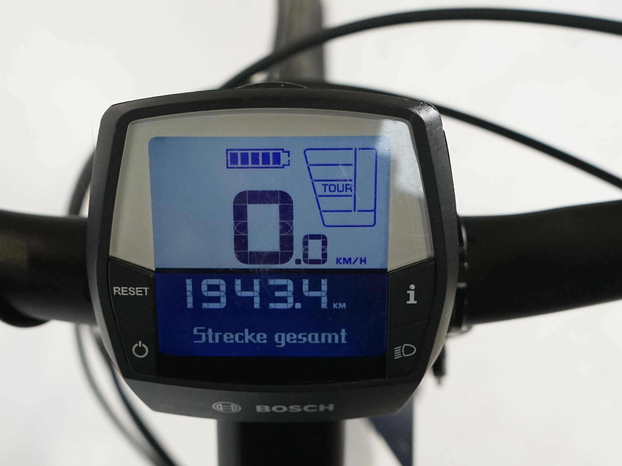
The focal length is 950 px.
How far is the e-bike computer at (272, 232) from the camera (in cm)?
25.1
